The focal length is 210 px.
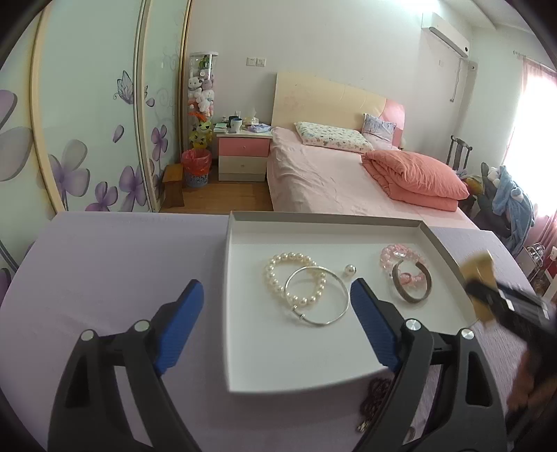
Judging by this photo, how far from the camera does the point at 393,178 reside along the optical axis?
1130mm

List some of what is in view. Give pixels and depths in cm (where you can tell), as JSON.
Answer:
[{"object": "pink bead bracelet", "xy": [392, 252]}, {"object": "dark red bead string", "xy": [376, 393]}, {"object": "floral wardrobe", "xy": [87, 122]}, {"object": "pink bed", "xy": [331, 181], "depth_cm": 117.6}, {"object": "white tray", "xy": [244, 348], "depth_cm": 16.6}, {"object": "loose pearl", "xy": [350, 269], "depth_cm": 24.5}]

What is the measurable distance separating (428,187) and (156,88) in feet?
6.23

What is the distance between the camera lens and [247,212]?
0.887 feet

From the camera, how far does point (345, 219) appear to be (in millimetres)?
300

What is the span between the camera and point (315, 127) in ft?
5.73

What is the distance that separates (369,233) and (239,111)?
1943mm

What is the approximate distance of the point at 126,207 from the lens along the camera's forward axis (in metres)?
1.01

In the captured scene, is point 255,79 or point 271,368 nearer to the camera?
point 271,368

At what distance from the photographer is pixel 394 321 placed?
0.235ft

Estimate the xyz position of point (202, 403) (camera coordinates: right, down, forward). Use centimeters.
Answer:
(-6.0, 14.2, 11.9)

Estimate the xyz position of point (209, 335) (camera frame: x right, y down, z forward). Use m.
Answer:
(-0.062, 0.100, 0.171)

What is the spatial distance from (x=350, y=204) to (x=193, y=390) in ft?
3.31

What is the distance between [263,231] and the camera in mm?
280

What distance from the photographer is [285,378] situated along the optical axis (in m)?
0.15

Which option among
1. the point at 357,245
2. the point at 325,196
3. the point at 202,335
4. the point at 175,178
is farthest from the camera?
the point at 175,178

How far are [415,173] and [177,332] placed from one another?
1.32 m

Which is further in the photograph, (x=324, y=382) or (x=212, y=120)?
(x=212, y=120)
